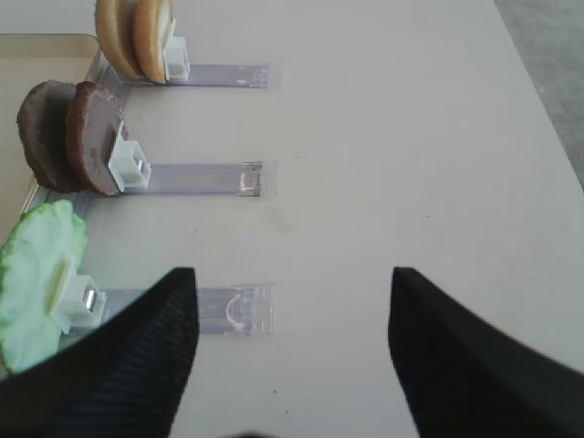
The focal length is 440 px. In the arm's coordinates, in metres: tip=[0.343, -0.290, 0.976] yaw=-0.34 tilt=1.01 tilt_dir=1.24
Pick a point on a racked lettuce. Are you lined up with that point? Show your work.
Racked lettuce: pixel (37, 278)
Going straight down, the gripper lands at: (295, 432)
Error right in the picture ≈ -0.157 m
Error up in the picture ≈ 0.073 m
Picture right, in the arm's axes = (cos(yaw), sin(yaw)) = (cos(-0.34), sin(-0.34)) = (0.943, -0.333)
Picture up, in the arm's axes = (-sin(yaw), cos(yaw)) = (0.333, 0.943)
Move = error right · picture right + error up · picture up = -0.157 · (0.943, -0.333) + 0.073 · (0.333, 0.943) = (-0.124, 0.121) m
Target = tip + move = (0.343, -0.290) + (-0.124, 0.121) = (0.219, -0.169) m
Length of the move = √((-0.124)² + 0.121²) = 0.173 m
Lined up (within 0.02 m)? 0.173 ≥ 0.02, so no
